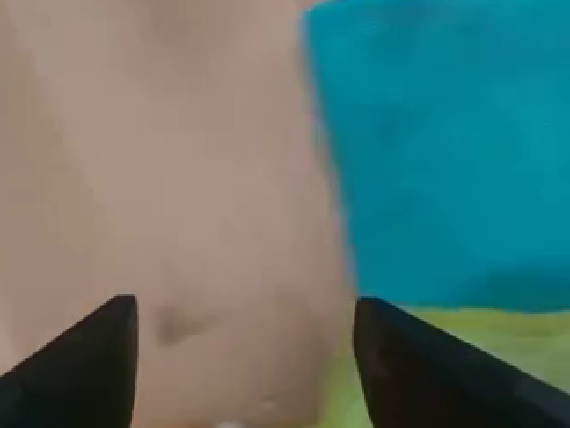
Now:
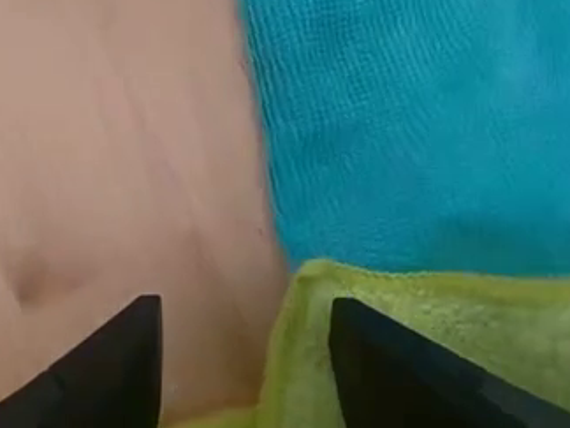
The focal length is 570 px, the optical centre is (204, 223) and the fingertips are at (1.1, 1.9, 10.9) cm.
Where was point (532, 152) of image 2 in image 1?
[567, 212]
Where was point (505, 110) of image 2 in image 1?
[538, 179]
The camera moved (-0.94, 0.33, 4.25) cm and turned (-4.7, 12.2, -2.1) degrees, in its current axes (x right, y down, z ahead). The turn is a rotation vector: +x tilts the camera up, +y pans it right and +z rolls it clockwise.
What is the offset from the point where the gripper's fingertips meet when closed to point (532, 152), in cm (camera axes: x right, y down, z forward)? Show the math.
In image 1: (567, 212)
Lens distortion: small
Without the rotation = (567, 212) rotated by (4.7, -12.2, 2.1) degrees = (417, 178)
Parallax in x = 417 - 532 = -115 px
Pixels from centre = 417 - 204 = 213 px
Depth = (focal length × move right - pixels from centre × move ahead) / parallax = (570 × (-0.94) - 213 × 4.25) / (-115) = (-535.8 - 905.25) / (-115) = -1441.05 / (-115) = 12.5 cm
Right of the camera = (x - centre x) × depth / focal length = (532 - 204) × 12.5 / 570 = 7.2 cm
Down from the camera = (y - centre y) × depth / focal length = (152 - 223) × 12.5 / 570 = -1.6 cm
From the fingertips = (right, down, depth) - fingertips = (7.2, -1.6, 12.5) - (1.1, 1.9, 10.9) = (6.1, -3.5, 1.6) cm
Would closing now pinch that exact spot? no
